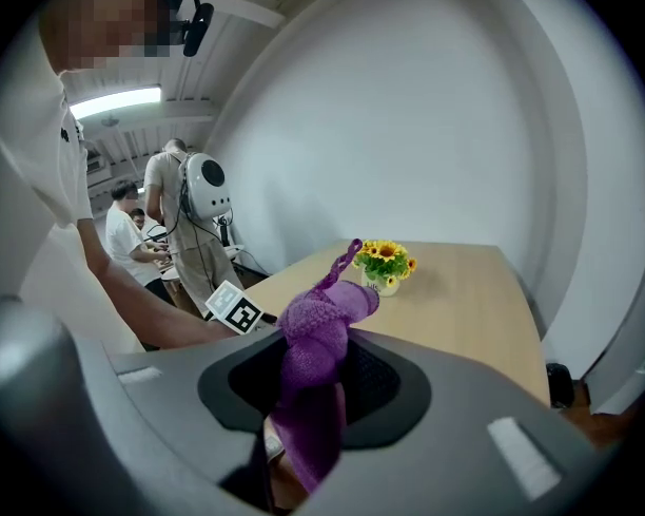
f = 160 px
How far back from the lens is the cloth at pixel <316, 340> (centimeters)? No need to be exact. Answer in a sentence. The cloth at pixel <316, 340> has a depth from the camera of 8 centimeters.
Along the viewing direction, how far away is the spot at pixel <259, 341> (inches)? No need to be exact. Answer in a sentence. The spot at pixel <259, 341> has a depth from the camera of 3 inches.
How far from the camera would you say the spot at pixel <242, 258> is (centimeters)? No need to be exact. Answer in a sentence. The spot at pixel <242, 258> is at a depth of 269 centimeters.
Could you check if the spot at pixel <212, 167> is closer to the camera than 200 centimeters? Yes
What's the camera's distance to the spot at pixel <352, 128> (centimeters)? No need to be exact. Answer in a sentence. The z-distance from the camera to the spot at pixel <352, 128> is 77 centimeters.
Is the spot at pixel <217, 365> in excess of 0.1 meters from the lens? No
